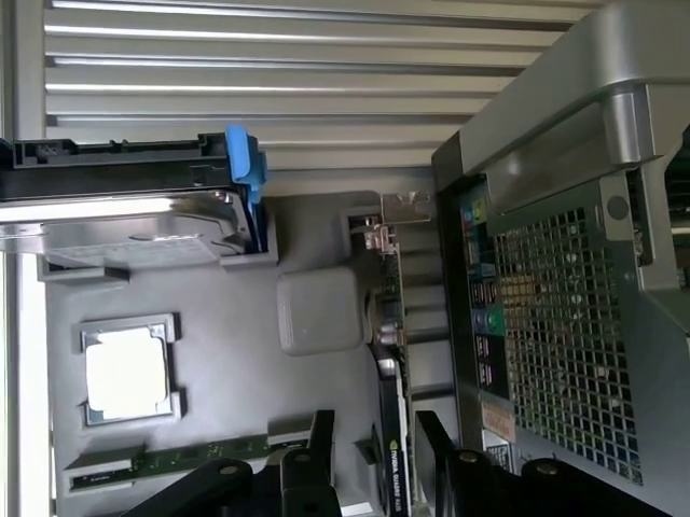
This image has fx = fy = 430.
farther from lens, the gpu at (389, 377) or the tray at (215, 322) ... the tray
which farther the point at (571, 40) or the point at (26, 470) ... the point at (26, 470)
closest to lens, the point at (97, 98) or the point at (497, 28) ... the point at (97, 98)
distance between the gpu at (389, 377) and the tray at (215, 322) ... 12.4 centimetres
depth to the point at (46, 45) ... 27.8 centimetres
